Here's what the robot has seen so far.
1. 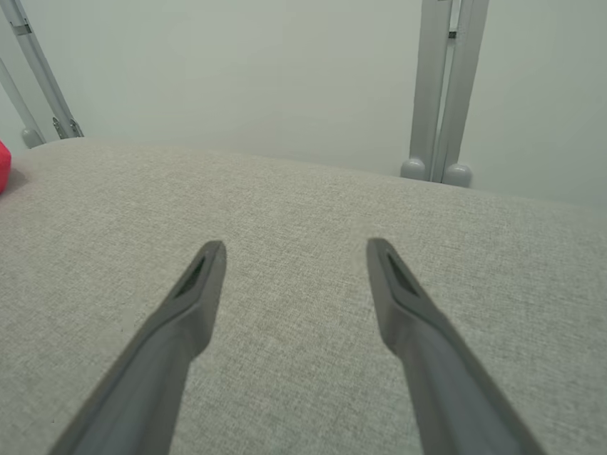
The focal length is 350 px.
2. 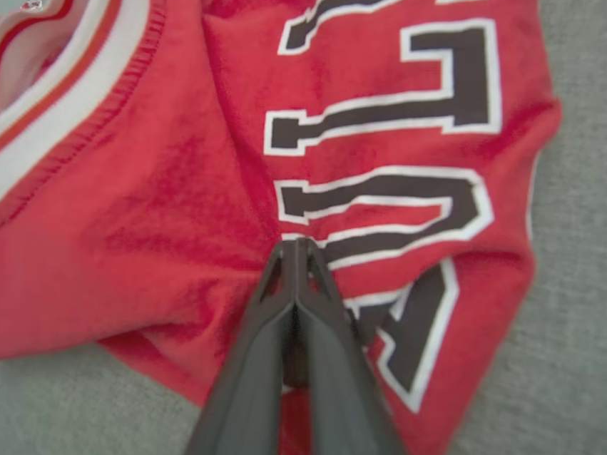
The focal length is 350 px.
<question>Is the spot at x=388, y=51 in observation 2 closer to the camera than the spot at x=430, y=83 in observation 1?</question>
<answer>Yes.</answer>
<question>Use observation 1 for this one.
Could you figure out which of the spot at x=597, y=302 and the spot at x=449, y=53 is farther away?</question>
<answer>The spot at x=449, y=53.</answer>
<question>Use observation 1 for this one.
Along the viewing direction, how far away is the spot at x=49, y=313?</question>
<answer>198mm.</answer>
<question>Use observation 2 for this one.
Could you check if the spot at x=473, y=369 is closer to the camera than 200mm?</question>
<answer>Yes.</answer>
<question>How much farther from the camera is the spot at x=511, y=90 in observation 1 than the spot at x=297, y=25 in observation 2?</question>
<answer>351mm.</answer>
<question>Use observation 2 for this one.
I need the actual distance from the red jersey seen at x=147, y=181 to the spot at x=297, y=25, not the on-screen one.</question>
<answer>72mm.</answer>
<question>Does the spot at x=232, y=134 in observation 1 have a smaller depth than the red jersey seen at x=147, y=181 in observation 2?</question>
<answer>No.</answer>
